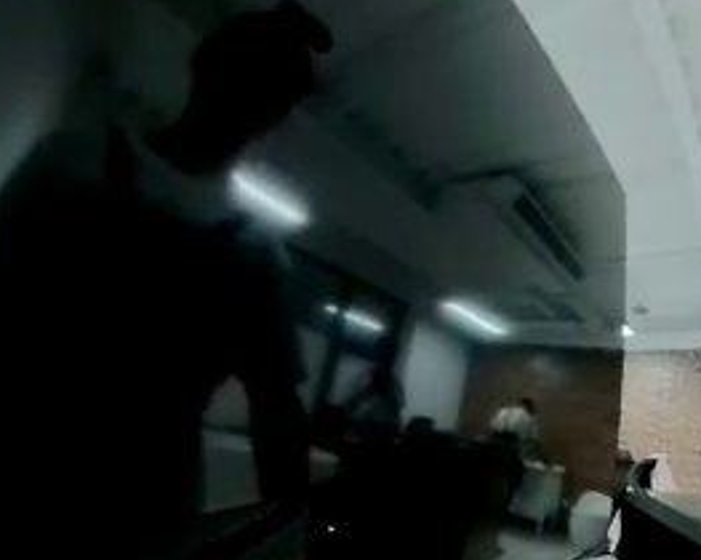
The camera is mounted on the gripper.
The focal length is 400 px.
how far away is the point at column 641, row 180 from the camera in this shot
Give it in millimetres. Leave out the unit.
2191
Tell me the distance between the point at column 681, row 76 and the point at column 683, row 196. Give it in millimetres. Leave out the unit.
1124
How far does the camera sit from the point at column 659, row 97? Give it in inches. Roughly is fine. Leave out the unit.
62
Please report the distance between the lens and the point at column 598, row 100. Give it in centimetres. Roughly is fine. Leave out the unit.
178
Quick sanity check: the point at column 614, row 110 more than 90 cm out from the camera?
Yes
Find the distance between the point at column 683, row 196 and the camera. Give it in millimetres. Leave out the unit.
2129
